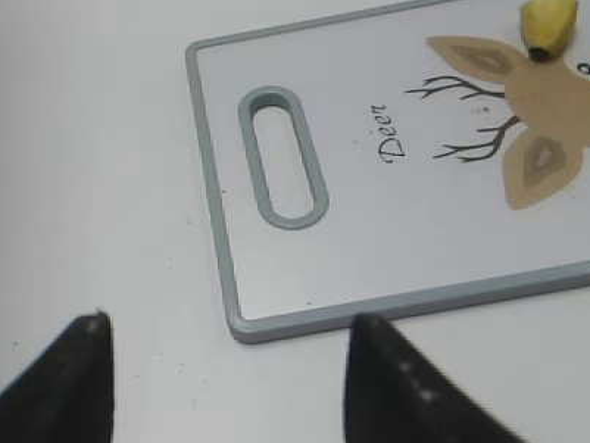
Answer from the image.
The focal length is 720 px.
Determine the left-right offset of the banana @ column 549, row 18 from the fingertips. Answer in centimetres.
19.6 centimetres to the right
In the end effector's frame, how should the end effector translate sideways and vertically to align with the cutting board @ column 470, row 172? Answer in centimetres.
13.9 centimetres to the right, 6.8 centimetres down
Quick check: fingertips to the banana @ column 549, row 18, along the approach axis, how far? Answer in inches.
approximately 13.4 inches
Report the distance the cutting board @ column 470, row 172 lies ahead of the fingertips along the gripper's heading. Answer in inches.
approximately 10.9 inches
